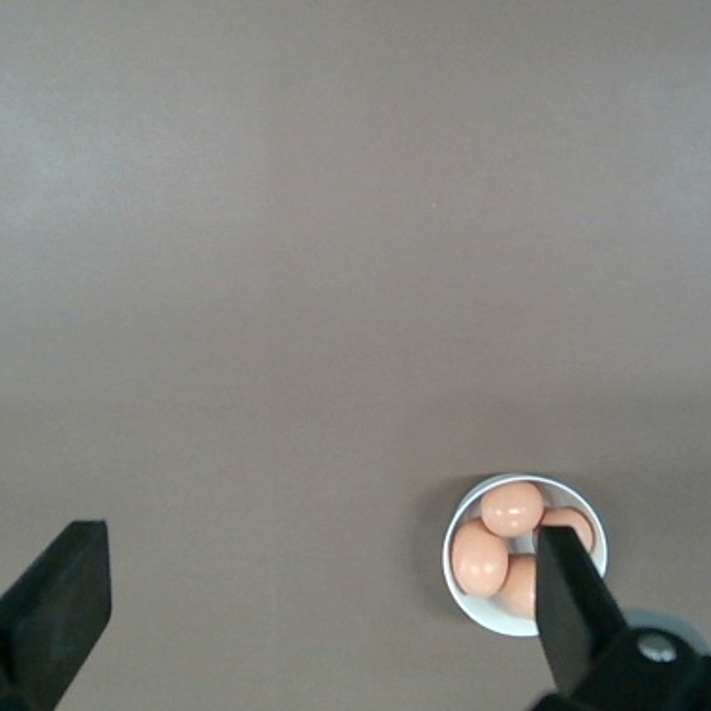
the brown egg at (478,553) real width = 3.9 centimetres
